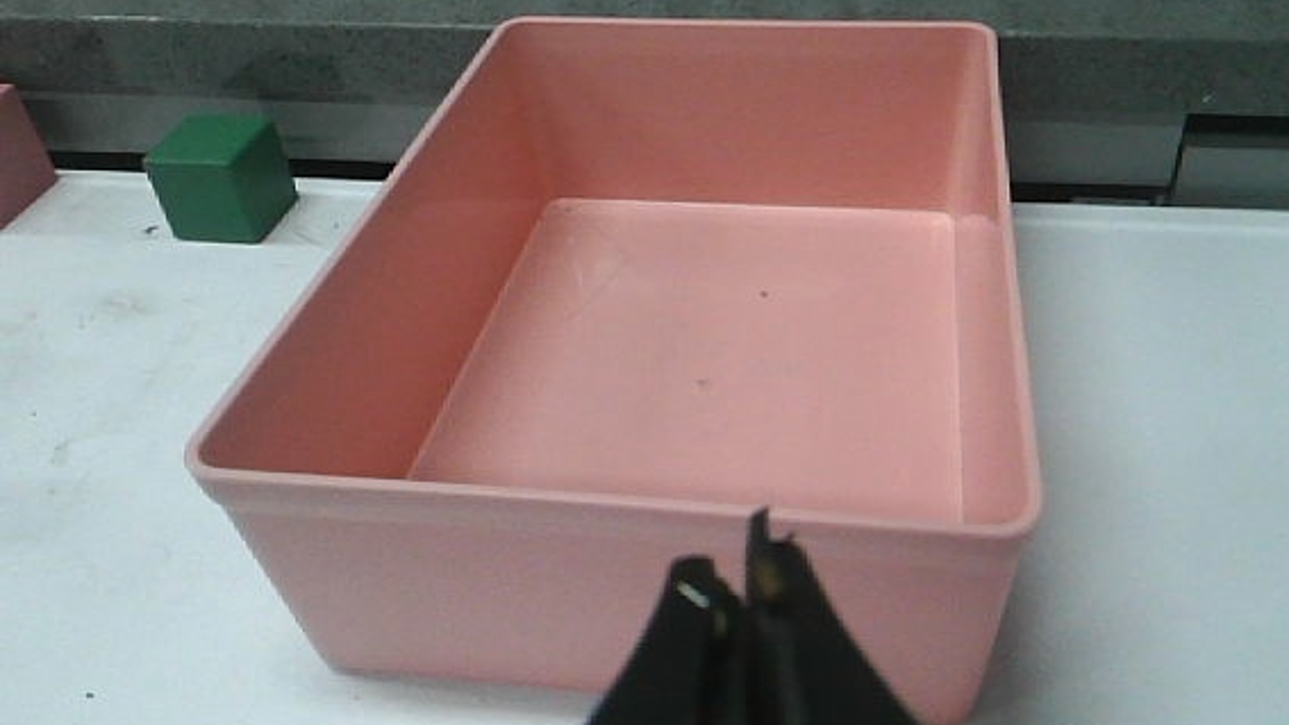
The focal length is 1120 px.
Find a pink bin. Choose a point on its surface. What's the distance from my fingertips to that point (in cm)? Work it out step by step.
Where the fingertips would meet: at (749, 639), depth: about 11.7 cm
Pink bin: at (617, 589), depth: about 32.4 cm
Forward = object depth - fingertip depth = 32.4 - 11.7 = 20.7 cm
Right of the fingertips: about -3.3 cm
Down from the fingertips: about 4.2 cm
Distance = sqrt(forward^2 + right^2 + down^2) = sqrt(20.7^2 + (-3.3)^2 + 4.2^2) = 21.4 cm
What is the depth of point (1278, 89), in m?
0.53
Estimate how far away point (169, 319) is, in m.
0.55
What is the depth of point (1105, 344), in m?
0.50
